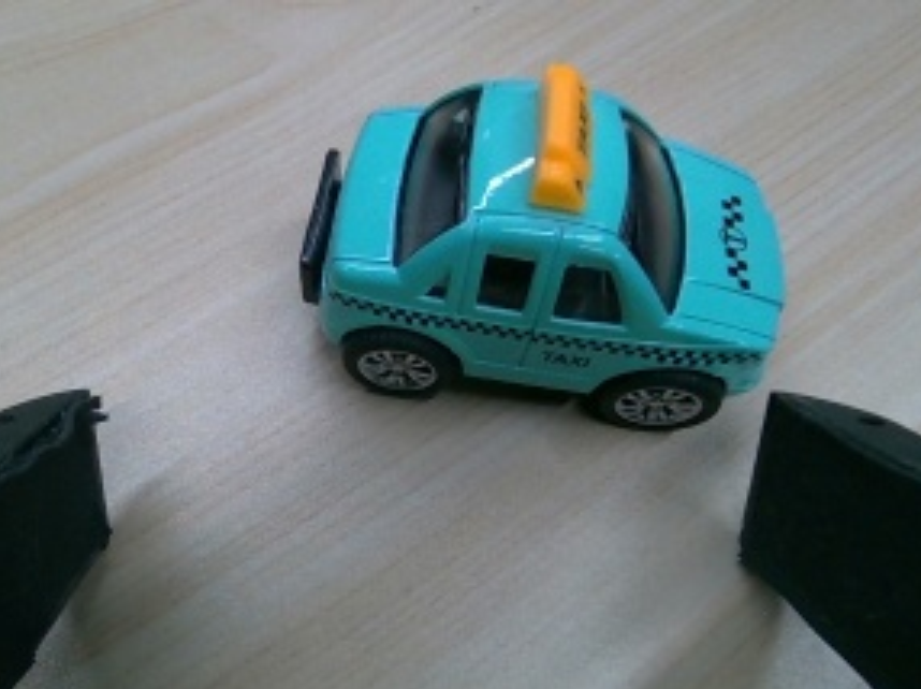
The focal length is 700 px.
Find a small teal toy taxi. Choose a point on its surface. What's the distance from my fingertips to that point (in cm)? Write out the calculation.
Where the fingertips would meet: at (420, 433), depth: about 11.4 cm
Small teal toy taxi: at (549, 243), depth: about 8.6 cm
Forward = object depth - fingertip depth = 8.6 - 11.4 = -2.8 cm
Right of the fingertips: about 1.4 cm
Down from the fingertips: about -2.5 cm
Total distance = sqrt(forward^2 + right^2 + down^2) = sqrt((-2.8)^2 + 1.4^2 + (-2.5)^2) = 4.0 cm
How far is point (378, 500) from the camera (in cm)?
10.2
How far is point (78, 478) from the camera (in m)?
0.081
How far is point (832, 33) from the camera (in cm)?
14.6
